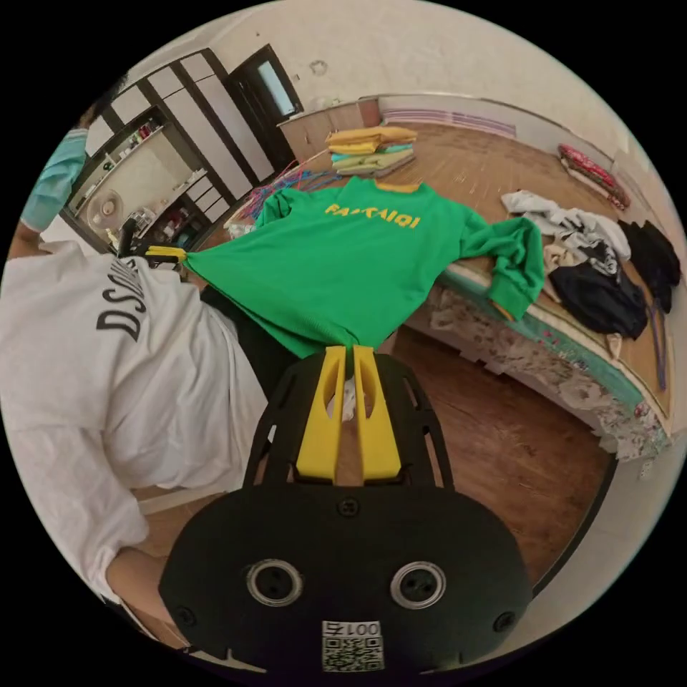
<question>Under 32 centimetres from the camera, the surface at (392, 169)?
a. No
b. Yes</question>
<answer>a. No</answer>
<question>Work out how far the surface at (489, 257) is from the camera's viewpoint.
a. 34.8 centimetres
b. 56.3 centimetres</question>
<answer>a. 34.8 centimetres</answer>
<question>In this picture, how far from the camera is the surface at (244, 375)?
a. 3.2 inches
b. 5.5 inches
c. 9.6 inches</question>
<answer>c. 9.6 inches</answer>
